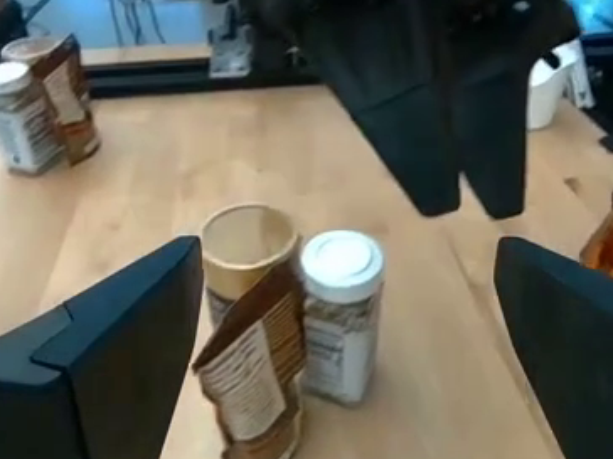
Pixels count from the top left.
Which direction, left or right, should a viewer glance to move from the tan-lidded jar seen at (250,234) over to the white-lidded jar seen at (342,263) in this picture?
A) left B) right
B)
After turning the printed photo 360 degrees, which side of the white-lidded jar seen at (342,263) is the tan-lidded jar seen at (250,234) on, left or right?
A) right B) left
B)
